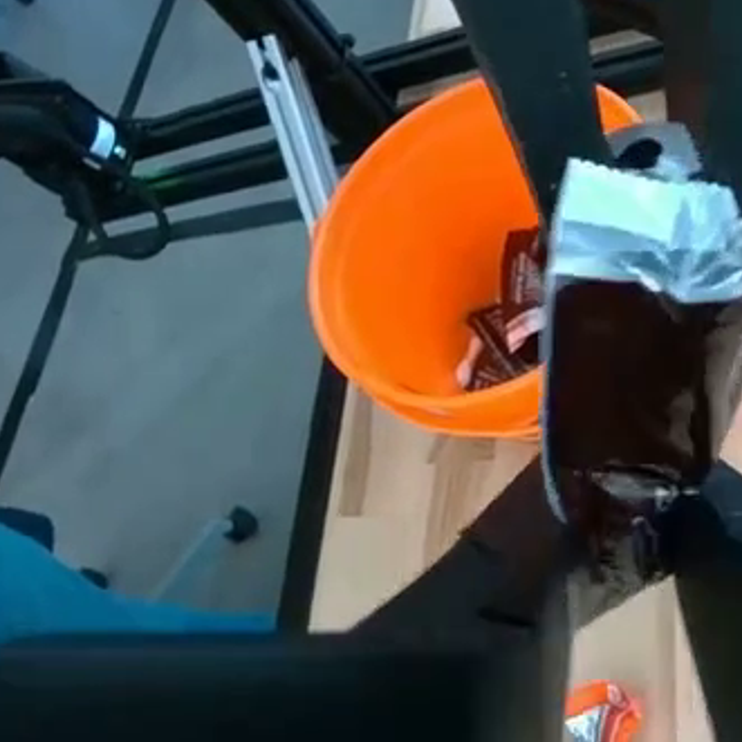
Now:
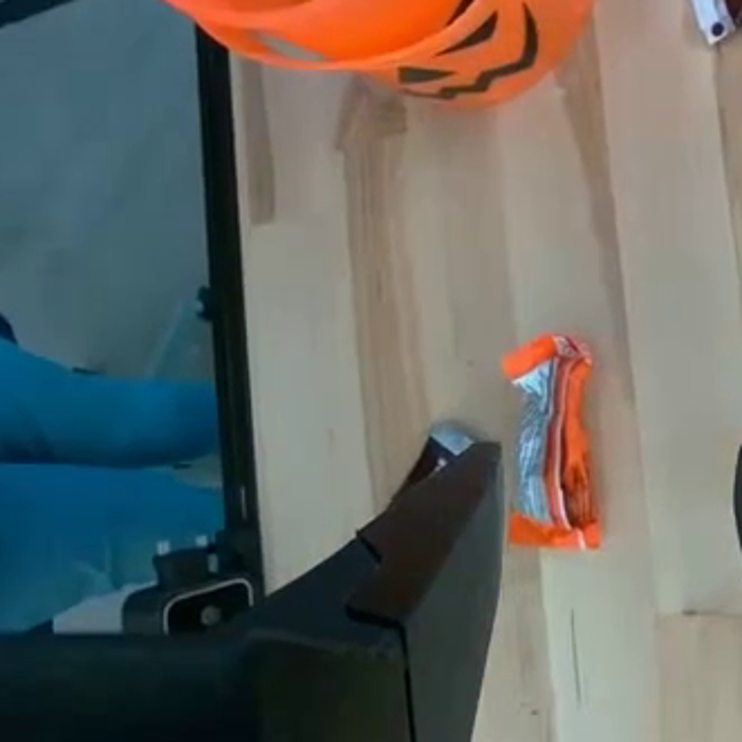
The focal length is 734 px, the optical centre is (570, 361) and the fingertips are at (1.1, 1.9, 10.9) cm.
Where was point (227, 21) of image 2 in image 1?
[389, 396]
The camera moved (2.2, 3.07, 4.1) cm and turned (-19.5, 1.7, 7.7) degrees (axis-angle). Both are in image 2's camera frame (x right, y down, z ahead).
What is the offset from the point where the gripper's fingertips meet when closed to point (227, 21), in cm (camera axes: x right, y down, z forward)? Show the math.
In image 1: (389, 396)
Lens distortion: small
Corrected for the turn = (389, 396) rotated by (19.5, -1.7, -7.7) degrees = (348, 167)
Parallax in y = 167 − 21 = 146 px
Pixels from centre = 167 − 361 = -194 px
Depth = (focal length × move down − pixels from centre × move ahead) / parallax = (734 × 3.07 − (-194) × 4.1) / 146 = (2253.38 − (-795.4)) / 146 = 3048.78 / 146 = 20.9 cm
Right of the camera ≈ -9.8 cm
Down from the camera ≈ -9.8 cm
From the fingertips = (right, down, depth) − fingertips = (-9.8, -9.8, 20.9) − (1.1, 1.9, 10.9) = (-10.9, -11.7, 10.0) cm
Is that point where the fingertips would close? no
